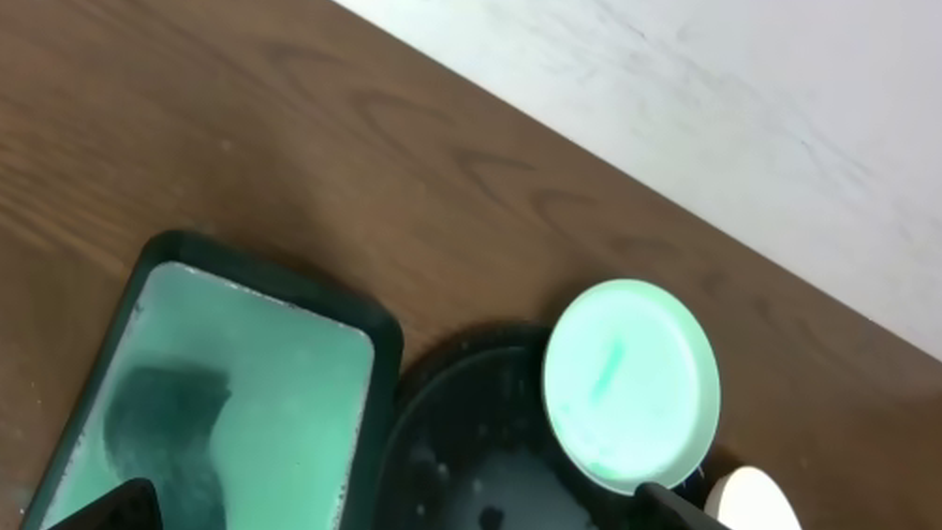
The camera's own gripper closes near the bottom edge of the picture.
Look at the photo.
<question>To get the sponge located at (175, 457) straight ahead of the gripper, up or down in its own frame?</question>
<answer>down</answer>
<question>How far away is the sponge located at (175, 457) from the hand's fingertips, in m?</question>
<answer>0.319</answer>
